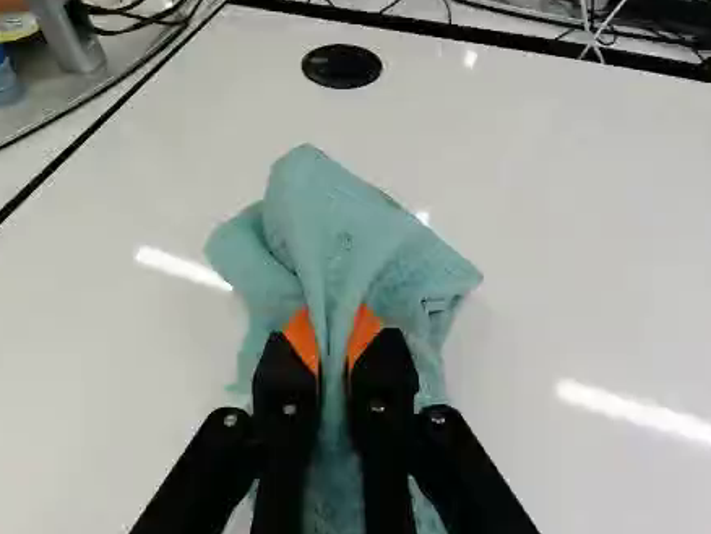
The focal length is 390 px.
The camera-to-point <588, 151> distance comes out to 0.34 m.
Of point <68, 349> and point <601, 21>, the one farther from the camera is point <601, 21>.
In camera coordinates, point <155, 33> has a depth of 0.48 m.
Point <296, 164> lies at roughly 0.19 m from the camera.
